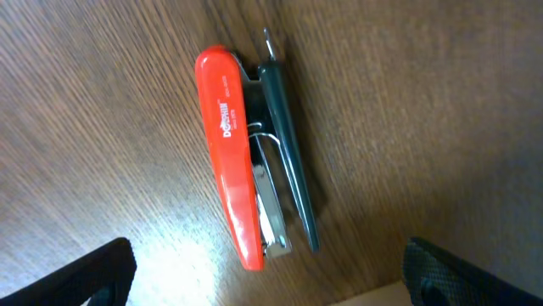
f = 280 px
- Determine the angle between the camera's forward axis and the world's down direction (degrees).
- 24°
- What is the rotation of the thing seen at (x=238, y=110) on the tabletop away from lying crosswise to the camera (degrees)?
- 76°
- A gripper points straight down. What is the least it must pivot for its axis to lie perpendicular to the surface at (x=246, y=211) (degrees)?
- 8°
